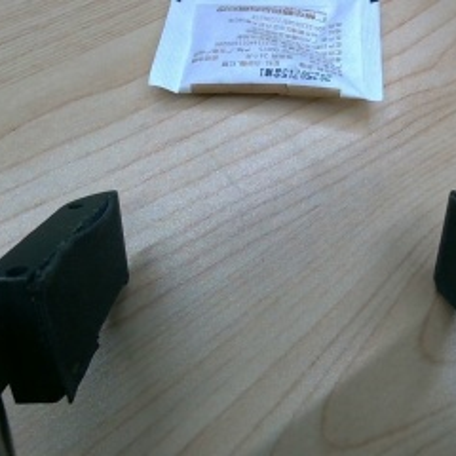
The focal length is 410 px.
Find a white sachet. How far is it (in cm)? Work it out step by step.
Pixel: (270, 46)
Edge pixels: (156, 50), (380, 50)
Apparent span = 380 - 156 = 224 px
Physical span ≈ 6.9 cm
Distance from the camera = focal length · physical span / apparent span = 410 · 6.9 / 224 = 12.6 cm
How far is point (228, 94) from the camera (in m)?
0.12
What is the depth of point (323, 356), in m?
0.09
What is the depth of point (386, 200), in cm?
11.1
